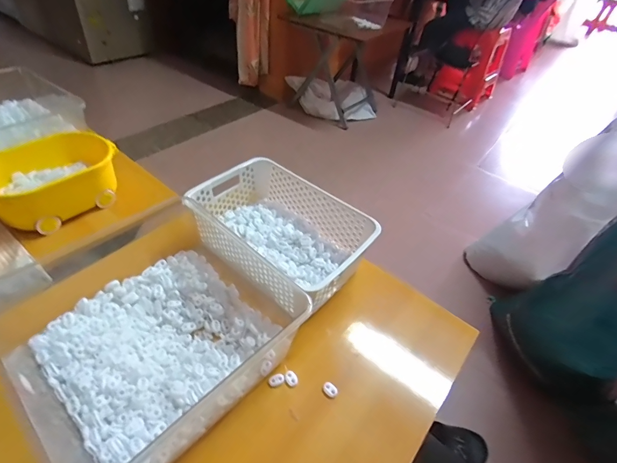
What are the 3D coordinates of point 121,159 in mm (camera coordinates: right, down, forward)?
(-417, -161, 780)

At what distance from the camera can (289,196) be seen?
0.725 meters

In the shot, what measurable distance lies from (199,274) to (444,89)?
2.567 meters

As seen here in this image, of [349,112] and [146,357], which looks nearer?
[146,357]

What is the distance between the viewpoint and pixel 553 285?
3.355 feet

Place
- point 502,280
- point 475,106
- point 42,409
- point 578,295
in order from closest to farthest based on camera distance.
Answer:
point 42,409 < point 578,295 < point 502,280 < point 475,106

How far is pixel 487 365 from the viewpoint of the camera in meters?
1.108

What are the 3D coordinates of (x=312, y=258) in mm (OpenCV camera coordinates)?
(6, 49, 654)

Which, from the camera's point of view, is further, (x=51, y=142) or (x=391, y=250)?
(x=391, y=250)

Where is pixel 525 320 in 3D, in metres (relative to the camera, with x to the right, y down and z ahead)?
(0.658, 0.268, 1.078)

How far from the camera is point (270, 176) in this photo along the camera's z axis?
73.2 centimetres

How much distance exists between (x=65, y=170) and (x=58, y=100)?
0.302m

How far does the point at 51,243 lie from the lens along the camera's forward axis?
0.663 meters

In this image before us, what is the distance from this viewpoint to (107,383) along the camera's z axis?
17.68 inches

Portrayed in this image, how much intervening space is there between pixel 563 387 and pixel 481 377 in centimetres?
20.7

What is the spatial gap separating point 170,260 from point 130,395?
0.715ft

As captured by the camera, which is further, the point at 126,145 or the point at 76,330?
the point at 126,145

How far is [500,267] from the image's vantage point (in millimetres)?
1231

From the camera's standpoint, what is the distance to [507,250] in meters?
1.188

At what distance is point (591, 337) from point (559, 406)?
219 mm

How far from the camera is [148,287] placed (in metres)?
0.560

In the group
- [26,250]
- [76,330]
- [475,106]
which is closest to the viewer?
[76,330]

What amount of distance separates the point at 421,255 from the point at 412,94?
1340mm
